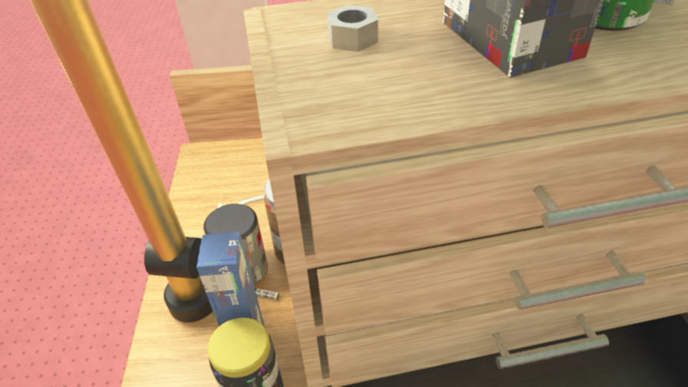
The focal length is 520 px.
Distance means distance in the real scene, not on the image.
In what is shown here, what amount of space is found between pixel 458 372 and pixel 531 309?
0.582 feet

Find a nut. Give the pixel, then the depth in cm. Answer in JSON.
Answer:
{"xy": [352, 31], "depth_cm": 41.6}

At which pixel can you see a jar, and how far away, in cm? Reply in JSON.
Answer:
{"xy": [243, 355], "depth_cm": 55.5}

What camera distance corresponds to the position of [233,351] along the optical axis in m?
0.56

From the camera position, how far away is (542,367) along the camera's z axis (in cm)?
64.0

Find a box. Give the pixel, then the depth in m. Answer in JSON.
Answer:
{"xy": [227, 278], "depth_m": 0.560}

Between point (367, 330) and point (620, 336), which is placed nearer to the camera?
point (367, 330)

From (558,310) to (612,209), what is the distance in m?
0.19

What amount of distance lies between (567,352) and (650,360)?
21.9 cm

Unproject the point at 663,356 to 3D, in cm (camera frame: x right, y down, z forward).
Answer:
(39.2, 20.0, 64.4)

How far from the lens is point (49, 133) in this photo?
255.0 centimetres

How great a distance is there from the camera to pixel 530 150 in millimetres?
357

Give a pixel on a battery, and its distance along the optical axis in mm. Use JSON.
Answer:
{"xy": [267, 294], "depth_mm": 745}

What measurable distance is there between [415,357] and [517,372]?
189mm

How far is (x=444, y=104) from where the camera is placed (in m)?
0.37

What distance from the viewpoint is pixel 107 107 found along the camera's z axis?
48.7 centimetres

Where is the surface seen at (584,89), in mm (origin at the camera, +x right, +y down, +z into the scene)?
(172, -74, 374)

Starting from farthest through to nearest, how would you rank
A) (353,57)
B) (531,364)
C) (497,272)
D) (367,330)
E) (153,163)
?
1. (531,364)
2. (153,163)
3. (367,330)
4. (497,272)
5. (353,57)

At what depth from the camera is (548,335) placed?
0.55 metres

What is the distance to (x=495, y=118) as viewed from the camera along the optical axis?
354 mm

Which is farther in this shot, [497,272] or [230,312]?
[230,312]
